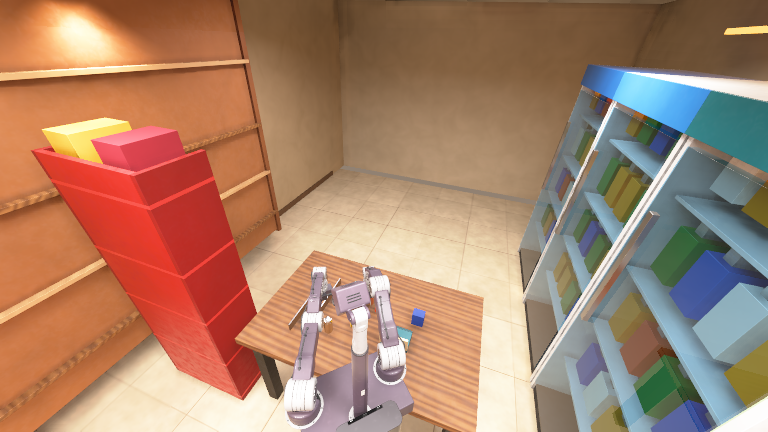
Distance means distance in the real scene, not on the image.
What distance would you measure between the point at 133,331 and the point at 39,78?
6.044 feet

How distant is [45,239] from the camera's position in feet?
5.364

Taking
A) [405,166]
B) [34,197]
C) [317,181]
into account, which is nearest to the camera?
[34,197]

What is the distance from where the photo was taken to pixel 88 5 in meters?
1.596

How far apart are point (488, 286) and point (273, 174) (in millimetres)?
3351

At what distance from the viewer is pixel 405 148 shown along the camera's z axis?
18.410 ft

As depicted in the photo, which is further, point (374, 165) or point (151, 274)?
point (374, 165)

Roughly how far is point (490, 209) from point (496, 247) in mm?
1111

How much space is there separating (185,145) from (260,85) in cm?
160.8

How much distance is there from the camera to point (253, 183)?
3.134 metres

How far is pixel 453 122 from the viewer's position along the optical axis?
5.054 metres

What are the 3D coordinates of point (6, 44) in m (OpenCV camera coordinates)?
(-1.863, -0.846, 1.359)

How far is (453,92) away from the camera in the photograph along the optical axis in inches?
189.24

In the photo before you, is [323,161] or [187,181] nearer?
[187,181]

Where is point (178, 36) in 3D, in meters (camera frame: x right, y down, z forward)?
(-1.551, -1.355, 2.078)

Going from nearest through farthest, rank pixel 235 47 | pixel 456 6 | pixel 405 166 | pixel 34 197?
pixel 34 197 → pixel 235 47 → pixel 456 6 → pixel 405 166

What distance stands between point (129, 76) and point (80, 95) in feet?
1.034

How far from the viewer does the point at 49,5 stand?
1.460 metres

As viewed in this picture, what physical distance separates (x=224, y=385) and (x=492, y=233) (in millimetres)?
3779

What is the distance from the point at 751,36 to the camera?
2162 millimetres

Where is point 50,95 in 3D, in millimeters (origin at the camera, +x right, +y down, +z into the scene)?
(-1855, -670, 1532)

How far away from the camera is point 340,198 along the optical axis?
16.436ft

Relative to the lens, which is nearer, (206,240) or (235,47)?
(206,240)
